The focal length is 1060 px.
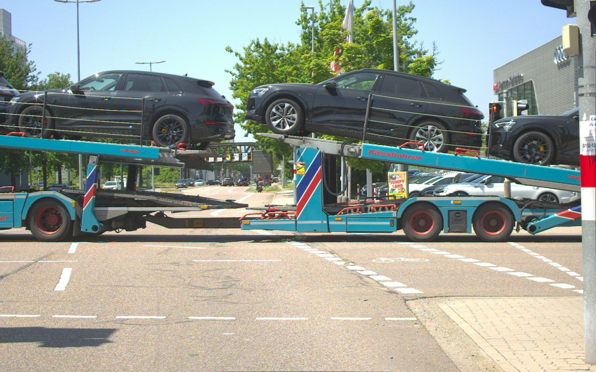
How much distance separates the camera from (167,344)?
907cm

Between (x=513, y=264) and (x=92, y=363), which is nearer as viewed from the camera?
(x=92, y=363)

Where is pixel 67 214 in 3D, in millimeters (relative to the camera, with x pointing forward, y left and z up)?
(21814, 4683, -654)

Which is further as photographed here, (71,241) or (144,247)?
(71,241)

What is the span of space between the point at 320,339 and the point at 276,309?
2.01m

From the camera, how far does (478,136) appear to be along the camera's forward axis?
20668 millimetres

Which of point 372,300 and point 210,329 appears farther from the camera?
point 372,300

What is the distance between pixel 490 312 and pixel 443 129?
33.8ft

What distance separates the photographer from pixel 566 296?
40.0 ft

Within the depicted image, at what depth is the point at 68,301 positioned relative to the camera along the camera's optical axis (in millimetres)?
11776

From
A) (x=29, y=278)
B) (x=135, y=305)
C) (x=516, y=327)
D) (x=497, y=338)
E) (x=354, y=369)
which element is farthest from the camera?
(x=29, y=278)

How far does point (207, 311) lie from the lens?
11039 mm

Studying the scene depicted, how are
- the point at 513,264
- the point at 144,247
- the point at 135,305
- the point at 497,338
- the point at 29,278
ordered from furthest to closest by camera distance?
1. the point at 144,247
2. the point at 513,264
3. the point at 29,278
4. the point at 135,305
5. the point at 497,338

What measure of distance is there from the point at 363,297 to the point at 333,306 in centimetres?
95

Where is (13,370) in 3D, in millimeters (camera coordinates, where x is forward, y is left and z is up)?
(7869, 2090, -1383)

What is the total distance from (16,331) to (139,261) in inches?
282

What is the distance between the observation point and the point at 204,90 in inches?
850

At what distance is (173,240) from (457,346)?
13305 millimetres

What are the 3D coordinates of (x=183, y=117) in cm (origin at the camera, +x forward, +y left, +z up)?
(2169, 228, 131)

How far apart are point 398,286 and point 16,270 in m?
5.70

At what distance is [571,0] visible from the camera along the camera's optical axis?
8.06m

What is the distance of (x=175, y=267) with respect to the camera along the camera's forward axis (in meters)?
15.8

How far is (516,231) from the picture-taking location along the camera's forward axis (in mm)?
20389
